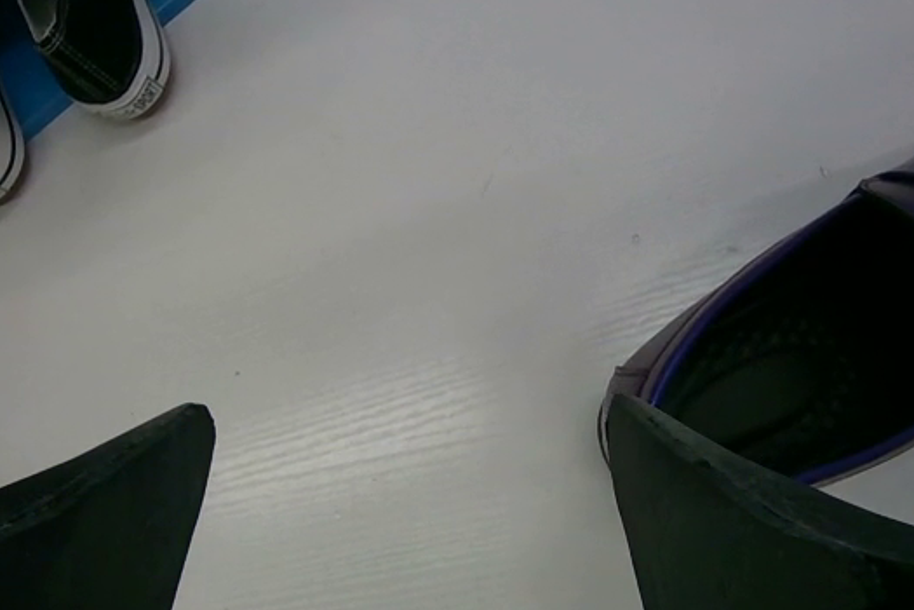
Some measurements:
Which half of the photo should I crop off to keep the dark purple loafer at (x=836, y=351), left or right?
left
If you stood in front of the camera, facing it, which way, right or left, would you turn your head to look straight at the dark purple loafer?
left
